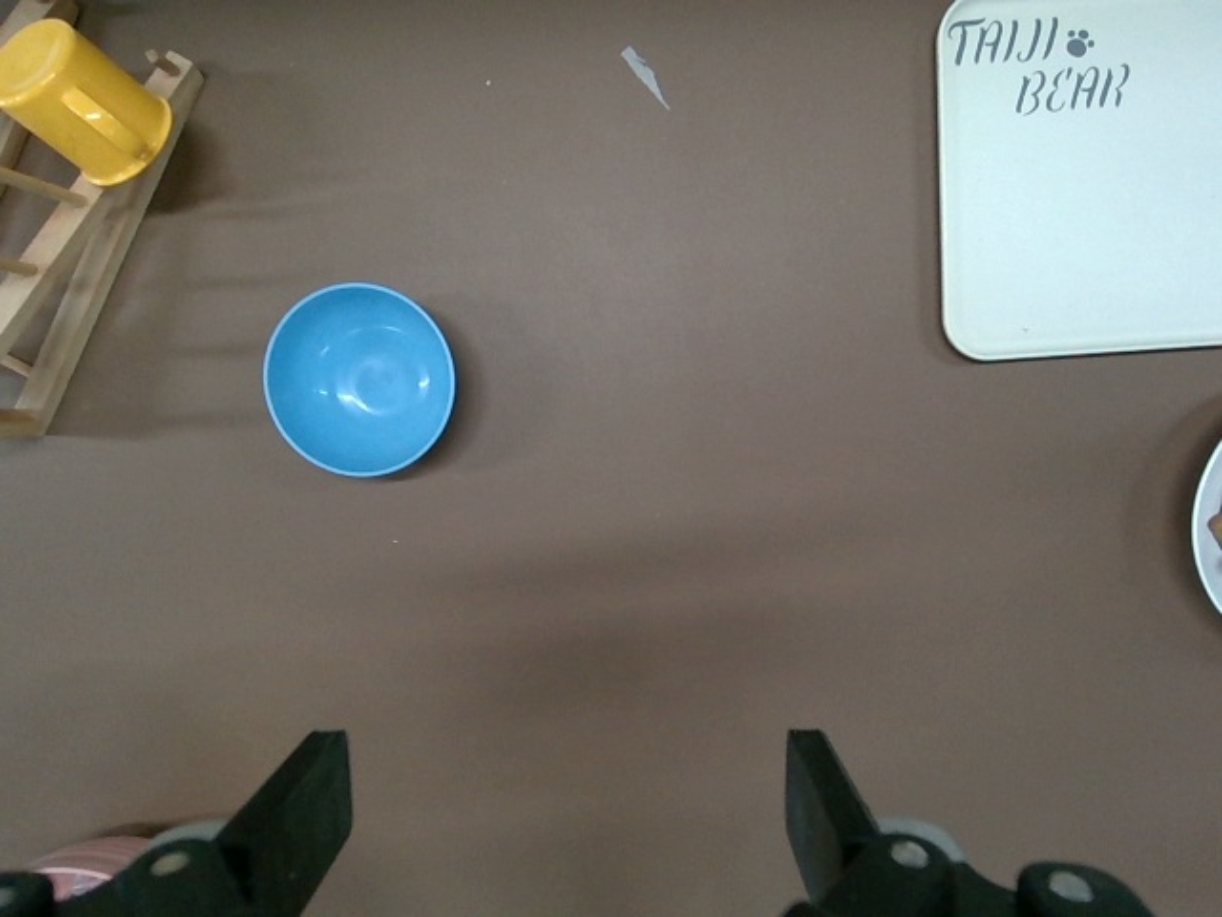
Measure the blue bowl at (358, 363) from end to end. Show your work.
Physical size ≈ 13.4 cm
Edge pixels: (290, 310), (428, 448)
Size in the image = √((428 − 290)² + (448 − 310)²) = 195 px
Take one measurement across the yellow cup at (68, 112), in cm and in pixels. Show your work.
Physical size ≈ 6.5 cm
Edge pixels: (46, 141), (109, 60)
Size in the image = √((109 − 46)² + (141 − 60)²) = 103 px
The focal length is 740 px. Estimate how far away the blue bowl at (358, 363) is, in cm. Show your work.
Depth = focal length × physical size ÷ size in the image = 740 × 13.4 ÷ 195 = 50.9 cm
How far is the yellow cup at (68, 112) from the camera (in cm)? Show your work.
Depth = focal length × physical size ÷ size in the image = 740 × 6.5 ÷ 103 = 46.7 cm
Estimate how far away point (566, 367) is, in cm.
56.0
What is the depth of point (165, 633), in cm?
58.3
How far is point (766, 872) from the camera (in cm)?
59.6
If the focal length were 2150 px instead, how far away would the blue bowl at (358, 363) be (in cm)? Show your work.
Depth = focal length × physical size ÷ size in the image = 2150 × 13.4 ÷ 195 = 147.7 cm
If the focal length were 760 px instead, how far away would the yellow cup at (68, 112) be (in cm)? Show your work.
Depth = focal length × physical size ÷ size in the image = 760 × 6.5 ÷ 103 = 48.0 cm
